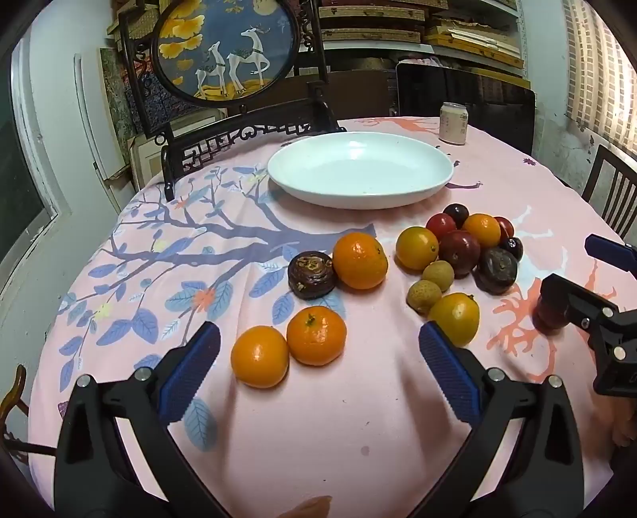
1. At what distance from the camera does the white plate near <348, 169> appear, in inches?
13.8
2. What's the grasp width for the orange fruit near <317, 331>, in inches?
1.4
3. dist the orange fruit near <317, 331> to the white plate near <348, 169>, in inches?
10.8
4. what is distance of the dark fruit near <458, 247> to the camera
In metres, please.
0.174
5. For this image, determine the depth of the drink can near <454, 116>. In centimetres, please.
39.6
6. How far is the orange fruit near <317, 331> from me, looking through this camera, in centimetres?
14.0
